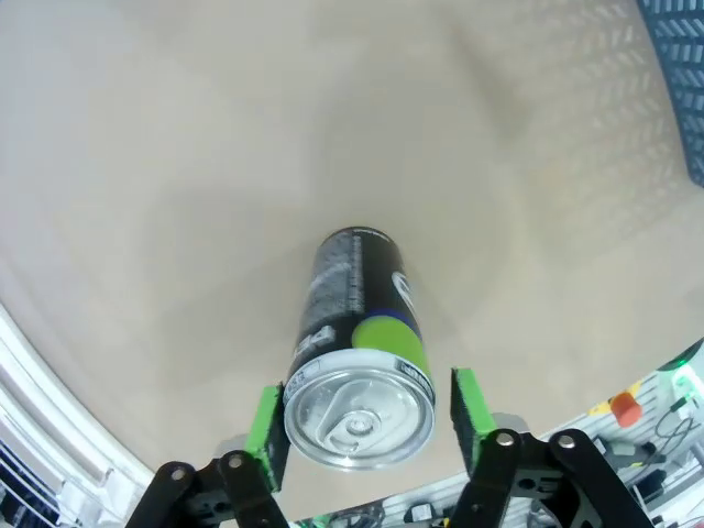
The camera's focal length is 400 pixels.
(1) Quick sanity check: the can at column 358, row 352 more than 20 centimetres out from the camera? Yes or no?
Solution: no
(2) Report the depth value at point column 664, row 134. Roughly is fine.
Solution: approx. 21 centimetres
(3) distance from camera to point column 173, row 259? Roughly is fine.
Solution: approx. 25 centimetres
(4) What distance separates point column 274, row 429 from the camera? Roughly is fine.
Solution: approx. 12 centimetres
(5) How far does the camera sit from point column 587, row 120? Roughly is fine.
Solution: approx. 21 centimetres
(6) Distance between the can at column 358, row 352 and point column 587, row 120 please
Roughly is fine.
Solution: approx. 21 centimetres
